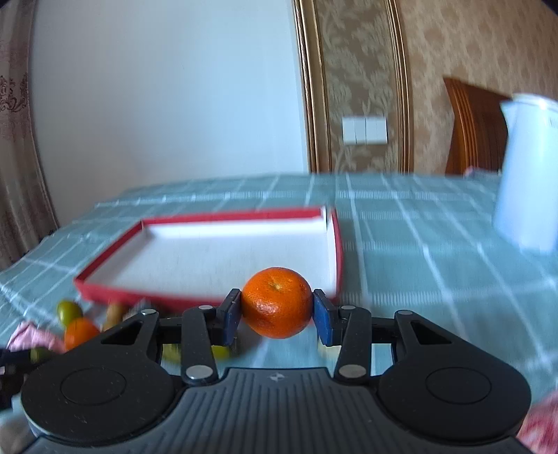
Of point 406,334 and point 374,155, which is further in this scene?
point 374,155

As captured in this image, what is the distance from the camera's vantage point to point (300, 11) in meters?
0.649

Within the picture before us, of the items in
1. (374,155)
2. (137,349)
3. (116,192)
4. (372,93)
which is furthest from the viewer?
(116,192)

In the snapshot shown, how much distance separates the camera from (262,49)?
779 mm

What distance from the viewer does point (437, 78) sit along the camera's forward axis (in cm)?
80.7

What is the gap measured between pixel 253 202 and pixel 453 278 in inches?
15.58

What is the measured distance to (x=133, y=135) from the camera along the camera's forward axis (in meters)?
0.877

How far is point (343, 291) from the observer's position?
0.852 ft

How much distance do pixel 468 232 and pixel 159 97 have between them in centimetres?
103.5

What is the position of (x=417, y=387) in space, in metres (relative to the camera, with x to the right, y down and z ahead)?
(0.034, 0.037, 0.047)

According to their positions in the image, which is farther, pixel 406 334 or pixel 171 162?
pixel 171 162

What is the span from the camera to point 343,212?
1.445 feet

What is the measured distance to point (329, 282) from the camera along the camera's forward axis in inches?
10.75

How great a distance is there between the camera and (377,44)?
0.715m

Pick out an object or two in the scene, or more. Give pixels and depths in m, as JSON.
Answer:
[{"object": "red tray", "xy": [105, 288], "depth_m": 0.239}]

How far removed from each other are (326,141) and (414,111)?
0.427 meters

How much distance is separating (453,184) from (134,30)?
1230mm

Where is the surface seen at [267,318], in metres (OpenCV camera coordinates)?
(-0.004, 0.039, 0.115)
